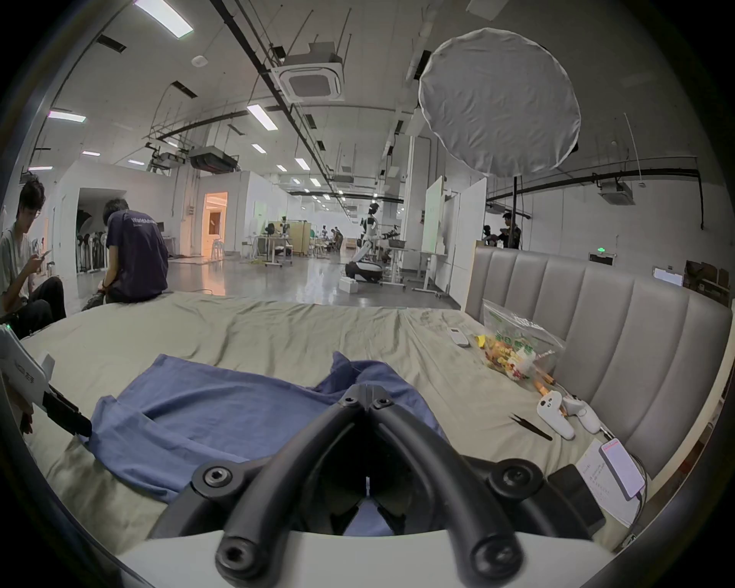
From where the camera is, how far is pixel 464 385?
47.1 cm

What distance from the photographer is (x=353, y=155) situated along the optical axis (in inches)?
263.38

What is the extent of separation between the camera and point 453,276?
3332 mm

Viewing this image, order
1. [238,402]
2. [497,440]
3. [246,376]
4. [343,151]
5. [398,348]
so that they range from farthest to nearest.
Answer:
1. [343,151]
2. [398,348]
3. [246,376]
4. [238,402]
5. [497,440]

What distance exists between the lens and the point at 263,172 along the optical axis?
6.42 m

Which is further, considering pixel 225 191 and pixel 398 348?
pixel 225 191

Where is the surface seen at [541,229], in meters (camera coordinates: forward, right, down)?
(6.172, 6.467, -2.395)

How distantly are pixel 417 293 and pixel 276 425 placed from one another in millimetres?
3532

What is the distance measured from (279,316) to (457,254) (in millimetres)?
3017

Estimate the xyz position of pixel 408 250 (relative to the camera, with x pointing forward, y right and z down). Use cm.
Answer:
(406.6, 78.1, -83.6)

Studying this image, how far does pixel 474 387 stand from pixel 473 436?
0.16 meters

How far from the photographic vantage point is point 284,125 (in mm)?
4808

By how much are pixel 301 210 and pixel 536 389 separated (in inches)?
296.70

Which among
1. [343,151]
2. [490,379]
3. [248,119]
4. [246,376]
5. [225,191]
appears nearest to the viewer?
[246,376]

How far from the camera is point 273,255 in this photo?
5.58 meters

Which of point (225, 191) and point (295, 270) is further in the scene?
point (225, 191)

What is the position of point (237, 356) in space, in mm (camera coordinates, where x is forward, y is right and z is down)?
(489, -342, 164)

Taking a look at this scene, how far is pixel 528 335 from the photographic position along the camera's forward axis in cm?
40.8

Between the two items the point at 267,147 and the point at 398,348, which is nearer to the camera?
the point at 398,348

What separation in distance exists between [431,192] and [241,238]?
223.98 inches

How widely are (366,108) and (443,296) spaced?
5678 mm

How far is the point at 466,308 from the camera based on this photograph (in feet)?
3.40

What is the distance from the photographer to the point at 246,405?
338 millimetres
